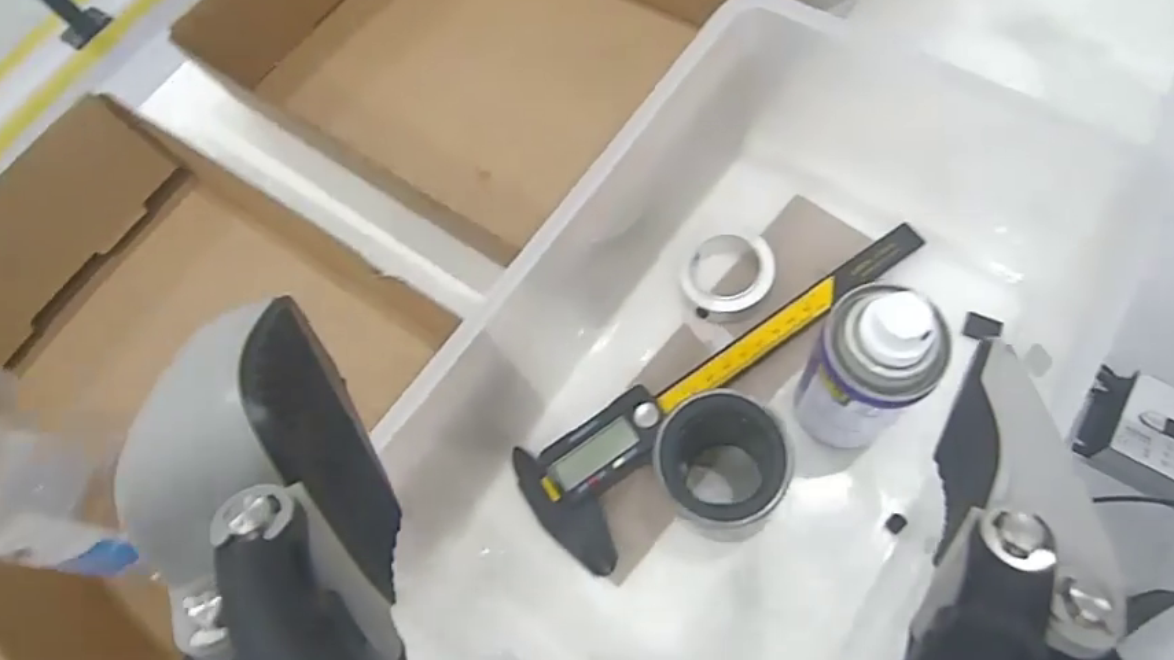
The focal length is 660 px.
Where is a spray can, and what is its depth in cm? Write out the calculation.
Pixel: (878, 356)
Opposite edges: (816, 341), (925, 396)
Apparent size = √((925 − 816)² + (396 − 341)²) = 122 px
Real size ≈ 4.0 cm
Depth = focal length × real size / apparent size = 660 × 4.0 / 122 = 21.6 cm
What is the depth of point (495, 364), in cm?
26.7
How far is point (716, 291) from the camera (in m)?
0.338
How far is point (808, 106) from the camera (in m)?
0.330
